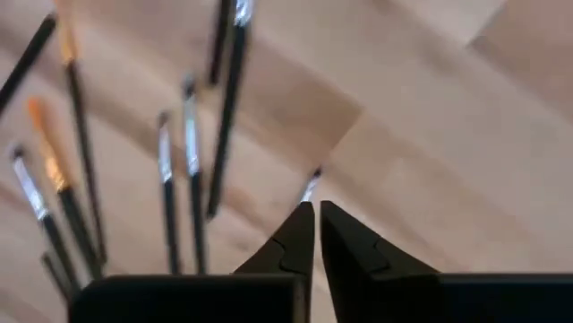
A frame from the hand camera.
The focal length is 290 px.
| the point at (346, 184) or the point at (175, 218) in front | The point at (346, 184). |
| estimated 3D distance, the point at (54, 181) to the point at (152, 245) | 0.076 m. |
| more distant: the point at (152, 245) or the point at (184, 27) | The point at (152, 245). |
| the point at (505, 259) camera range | 0.143 m. |
